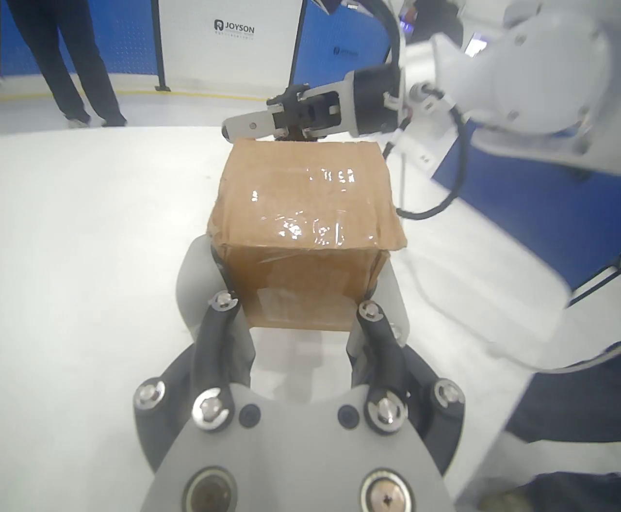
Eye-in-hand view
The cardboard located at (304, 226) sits 9.2 cm from the camera.
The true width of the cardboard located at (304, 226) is 7.8 cm.
